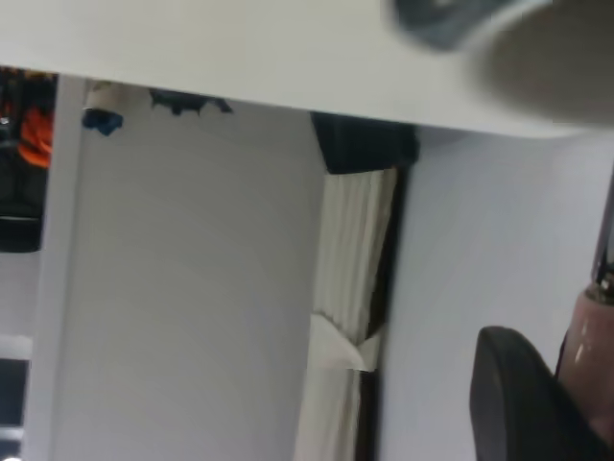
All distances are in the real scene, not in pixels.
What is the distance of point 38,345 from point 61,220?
300 millimetres

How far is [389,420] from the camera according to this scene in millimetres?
1132

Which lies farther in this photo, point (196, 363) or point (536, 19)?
point (196, 363)

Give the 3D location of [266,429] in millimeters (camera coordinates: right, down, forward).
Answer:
(-119, 486, 1492)

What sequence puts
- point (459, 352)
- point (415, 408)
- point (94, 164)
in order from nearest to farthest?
point (459, 352), point (415, 408), point (94, 164)

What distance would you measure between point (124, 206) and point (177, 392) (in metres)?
0.473

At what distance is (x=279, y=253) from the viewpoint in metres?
1.492

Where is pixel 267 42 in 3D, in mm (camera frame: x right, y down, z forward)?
(-33, -140, 424)

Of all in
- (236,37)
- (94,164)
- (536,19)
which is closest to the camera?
(536,19)

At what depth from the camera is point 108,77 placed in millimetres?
574

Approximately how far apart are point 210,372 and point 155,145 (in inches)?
22.66

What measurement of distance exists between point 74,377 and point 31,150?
7.852 ft

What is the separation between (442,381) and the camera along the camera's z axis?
90.1 cm

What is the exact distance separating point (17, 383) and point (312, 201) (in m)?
3.568

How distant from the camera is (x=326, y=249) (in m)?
1.291

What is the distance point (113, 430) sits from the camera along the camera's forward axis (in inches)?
56.28

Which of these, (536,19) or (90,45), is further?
(90,45)

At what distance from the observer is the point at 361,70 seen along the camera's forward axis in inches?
18.08

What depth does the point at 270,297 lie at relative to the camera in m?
1.489

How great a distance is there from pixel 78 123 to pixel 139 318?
1.613 feet

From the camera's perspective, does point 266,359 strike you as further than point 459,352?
Yes

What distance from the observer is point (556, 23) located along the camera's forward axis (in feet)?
1.098

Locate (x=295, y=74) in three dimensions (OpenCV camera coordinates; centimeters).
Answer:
(-1.5, -13.6, 49.2)
